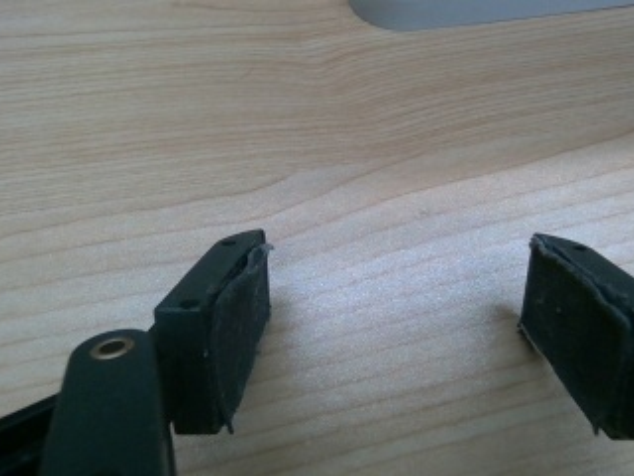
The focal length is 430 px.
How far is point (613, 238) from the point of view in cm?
11.2

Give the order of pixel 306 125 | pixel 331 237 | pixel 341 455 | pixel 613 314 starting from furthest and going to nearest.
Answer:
pixel 306 125 > pixel 331 237 > pixel 341 455 > pixel 613 314

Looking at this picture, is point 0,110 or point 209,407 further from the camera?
point 0,110

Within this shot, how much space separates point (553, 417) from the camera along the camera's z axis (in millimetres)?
91

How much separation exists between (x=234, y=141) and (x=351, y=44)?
60 mm

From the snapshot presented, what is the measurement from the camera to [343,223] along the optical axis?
12.1cm

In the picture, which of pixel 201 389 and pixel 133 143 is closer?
pixel 201 389

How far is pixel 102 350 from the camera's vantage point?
6.7cm

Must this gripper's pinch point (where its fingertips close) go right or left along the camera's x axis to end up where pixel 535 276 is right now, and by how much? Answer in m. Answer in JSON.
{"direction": "right", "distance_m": 0.024}

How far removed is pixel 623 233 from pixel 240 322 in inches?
4.17

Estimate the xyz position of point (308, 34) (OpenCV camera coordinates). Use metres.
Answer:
(-0.003, -0.077, 0.163)

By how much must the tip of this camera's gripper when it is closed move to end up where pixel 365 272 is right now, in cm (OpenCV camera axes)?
(-0.7, 0.2, 0.0)

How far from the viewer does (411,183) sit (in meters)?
0.126

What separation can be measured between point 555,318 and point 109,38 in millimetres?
176

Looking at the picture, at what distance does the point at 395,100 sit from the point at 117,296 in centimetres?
10.2

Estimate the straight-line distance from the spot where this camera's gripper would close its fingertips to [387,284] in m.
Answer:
0.005

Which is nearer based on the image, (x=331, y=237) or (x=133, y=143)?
(x=331, y=237)

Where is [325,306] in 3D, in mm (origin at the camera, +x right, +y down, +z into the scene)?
(2, 17, 109)

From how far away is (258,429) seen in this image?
96 millimetres

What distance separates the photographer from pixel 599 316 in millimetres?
66

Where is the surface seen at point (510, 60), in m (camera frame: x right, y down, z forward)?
(0.070, -0.064, 0.150)

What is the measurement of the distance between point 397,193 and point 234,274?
6.1 cm

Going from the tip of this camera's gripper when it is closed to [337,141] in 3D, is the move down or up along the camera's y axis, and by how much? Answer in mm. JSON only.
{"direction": "up", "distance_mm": 38}

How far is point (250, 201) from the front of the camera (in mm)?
126

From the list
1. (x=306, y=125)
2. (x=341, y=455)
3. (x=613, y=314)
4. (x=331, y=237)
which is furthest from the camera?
(x=306, y=125)

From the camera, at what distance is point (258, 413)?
98 mm
